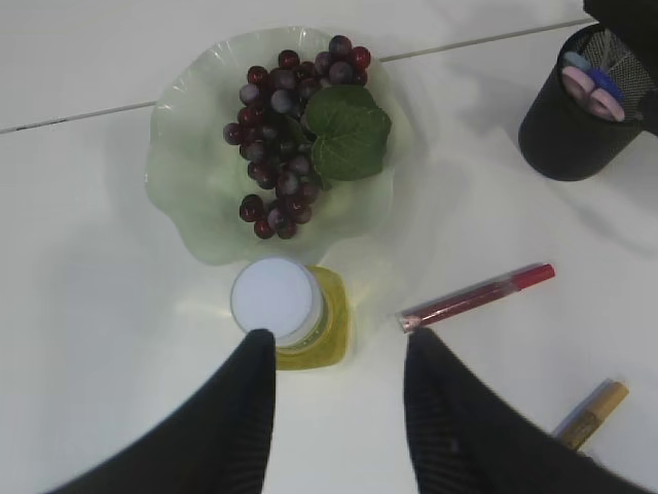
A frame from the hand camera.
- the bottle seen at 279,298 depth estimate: 8.9 inches
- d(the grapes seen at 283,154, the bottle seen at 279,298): 8.7 inches
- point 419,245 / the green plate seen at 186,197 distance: 8.0 inches
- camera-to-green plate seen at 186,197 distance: 16.9 inches
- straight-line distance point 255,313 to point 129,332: 10.0 inches
